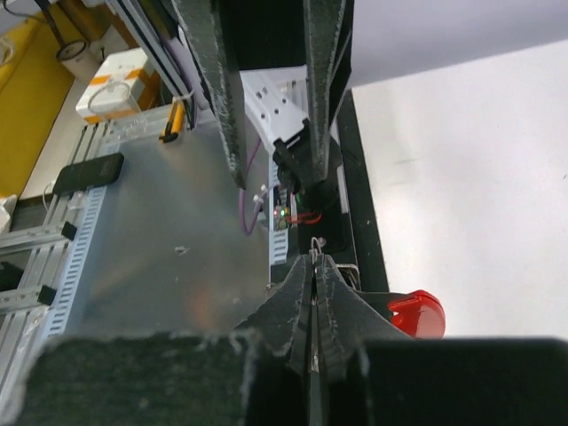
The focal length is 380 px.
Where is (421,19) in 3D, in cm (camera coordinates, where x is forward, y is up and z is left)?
(68.2, 35.6, -25.2)

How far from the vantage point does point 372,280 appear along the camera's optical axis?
20.08 inches

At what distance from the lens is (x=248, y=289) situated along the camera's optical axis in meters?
0.56

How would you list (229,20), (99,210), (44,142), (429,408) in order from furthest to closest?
(44,142) → (99,210) → (229,20) → (429,408)

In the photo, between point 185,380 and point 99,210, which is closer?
point 185,380

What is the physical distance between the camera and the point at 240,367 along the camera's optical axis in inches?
1.26

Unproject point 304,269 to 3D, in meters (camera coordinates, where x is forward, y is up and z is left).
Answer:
(0.123, -0.018, -0.007)

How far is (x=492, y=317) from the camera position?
43.6 centimetres

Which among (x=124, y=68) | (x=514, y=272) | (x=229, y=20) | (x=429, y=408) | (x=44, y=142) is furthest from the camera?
(x=44, y=142)

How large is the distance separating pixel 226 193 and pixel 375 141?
274 millimetres

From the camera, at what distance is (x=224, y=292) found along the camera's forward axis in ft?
1.88

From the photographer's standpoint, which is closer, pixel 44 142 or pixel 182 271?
pixel 182 271

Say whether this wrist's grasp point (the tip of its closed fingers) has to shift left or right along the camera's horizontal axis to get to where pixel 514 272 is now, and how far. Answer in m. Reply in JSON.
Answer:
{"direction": "right", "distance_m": 0.278}

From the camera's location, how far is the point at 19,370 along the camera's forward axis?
1.990 feet

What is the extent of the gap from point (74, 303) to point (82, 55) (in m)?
2.37

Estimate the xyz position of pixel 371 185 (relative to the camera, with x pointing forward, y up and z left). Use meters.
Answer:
(0.599, 0.044, -0.140)

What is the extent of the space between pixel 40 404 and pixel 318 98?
0.500 feet

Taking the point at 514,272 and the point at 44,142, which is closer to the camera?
the point at 514,272

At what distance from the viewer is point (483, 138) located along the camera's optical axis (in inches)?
22.98

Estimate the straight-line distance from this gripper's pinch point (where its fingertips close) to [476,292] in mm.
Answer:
393

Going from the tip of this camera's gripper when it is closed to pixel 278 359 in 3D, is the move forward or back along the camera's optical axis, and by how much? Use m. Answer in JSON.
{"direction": "back", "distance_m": 0.107}

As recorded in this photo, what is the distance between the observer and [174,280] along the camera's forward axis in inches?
24.10

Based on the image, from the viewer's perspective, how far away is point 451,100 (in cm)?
64.7

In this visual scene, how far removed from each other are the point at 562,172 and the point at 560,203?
55 mm

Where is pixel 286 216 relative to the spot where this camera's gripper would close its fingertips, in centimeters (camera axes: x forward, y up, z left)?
(46.2, 1.4, 0.7)

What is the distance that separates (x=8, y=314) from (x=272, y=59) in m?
0.70

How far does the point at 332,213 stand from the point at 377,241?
8.5cm
